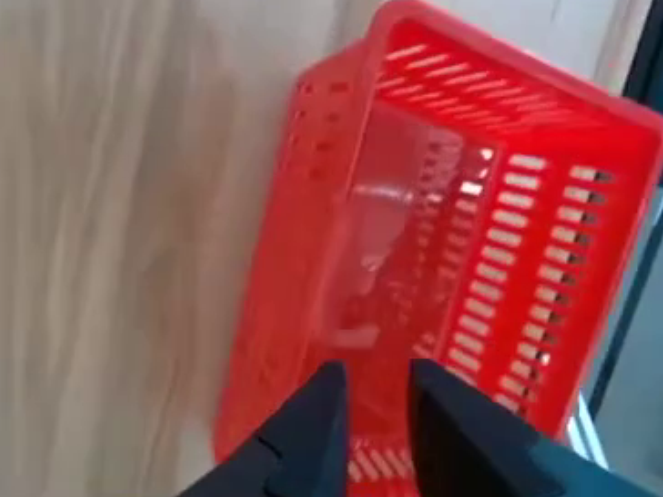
From where this photo was taken, how far away is point (x=447, y=268)?
(1) 0.225 m
(2) 0.132 m
1

Say whether point (x=447, y=339) is located less than 0.4 m from the camera that shot this.
(1) Yes
(2) No
1

What is the depth value of point (x=11, y=235)?
(1) 0.332 m
(2) 0.224 m
(3) 0.151 m
(4) 0.492 m
3

Point (x=113, y=121) — depth?
(1) 0.157 m
(2) 0.247 m
(3) 0.389 m
1

